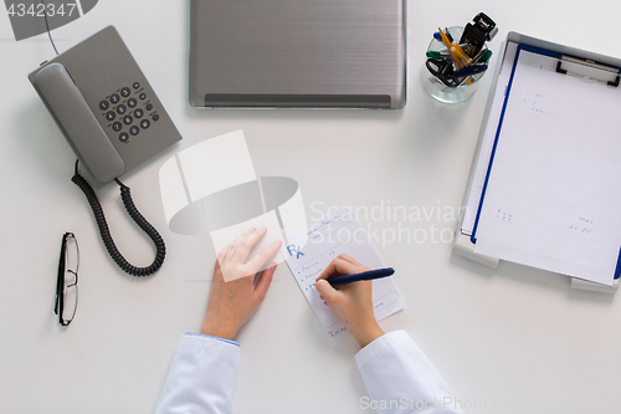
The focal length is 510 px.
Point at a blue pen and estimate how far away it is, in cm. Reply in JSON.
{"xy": [362, 276], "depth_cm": 71.6}
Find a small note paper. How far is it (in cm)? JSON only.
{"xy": [327, 250], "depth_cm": 77.0}
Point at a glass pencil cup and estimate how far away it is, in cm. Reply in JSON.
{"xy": [440, 85], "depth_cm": 77.1}
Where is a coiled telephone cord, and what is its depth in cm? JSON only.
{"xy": [133, 216], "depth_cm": 76.1}
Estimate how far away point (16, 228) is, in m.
0.765
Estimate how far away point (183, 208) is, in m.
0.774
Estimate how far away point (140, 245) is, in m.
0.771
